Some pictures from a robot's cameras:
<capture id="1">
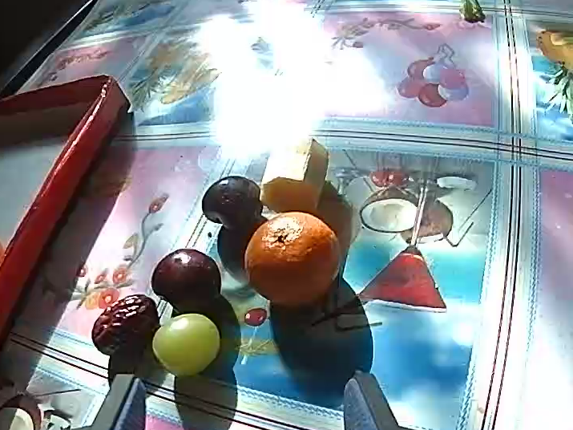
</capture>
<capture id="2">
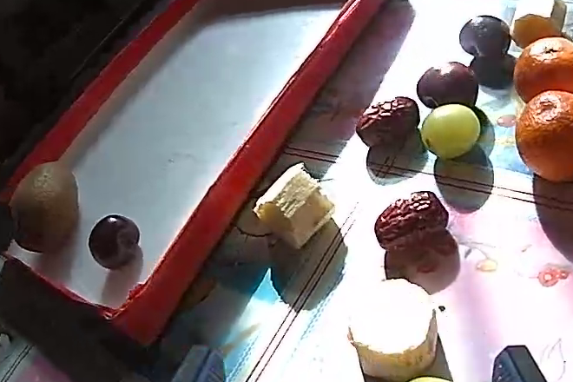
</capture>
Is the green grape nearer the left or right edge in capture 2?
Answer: Right.
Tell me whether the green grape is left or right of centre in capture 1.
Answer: Left.
